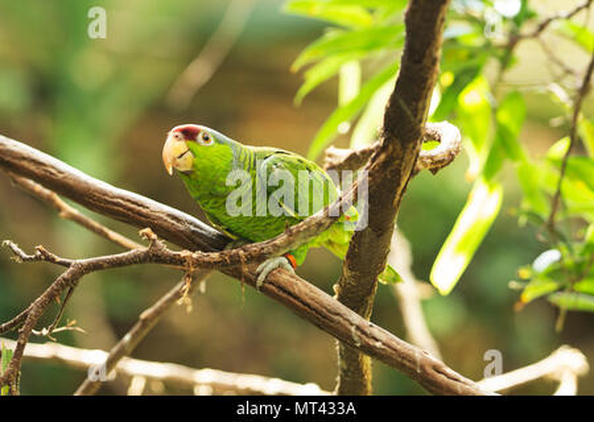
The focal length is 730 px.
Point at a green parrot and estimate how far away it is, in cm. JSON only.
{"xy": [255, 191], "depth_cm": 83.2}
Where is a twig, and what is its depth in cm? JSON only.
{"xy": [139, 332], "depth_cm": 96.0}
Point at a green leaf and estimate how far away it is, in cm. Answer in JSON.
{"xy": [466, 235], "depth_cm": 98.3}
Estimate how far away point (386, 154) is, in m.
0.663
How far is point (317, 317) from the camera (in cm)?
70.6
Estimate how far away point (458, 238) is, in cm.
98.3
